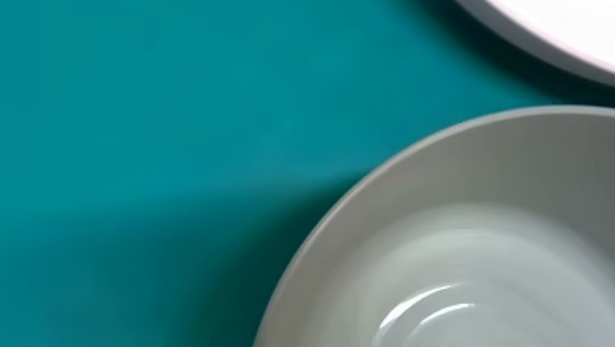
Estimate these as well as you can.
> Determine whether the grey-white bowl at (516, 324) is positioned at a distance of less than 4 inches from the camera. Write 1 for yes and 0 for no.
0
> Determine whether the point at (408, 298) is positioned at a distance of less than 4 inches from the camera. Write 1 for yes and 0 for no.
0
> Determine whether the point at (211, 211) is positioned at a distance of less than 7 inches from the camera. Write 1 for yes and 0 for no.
1
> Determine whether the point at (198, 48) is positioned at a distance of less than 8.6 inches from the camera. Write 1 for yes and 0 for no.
1
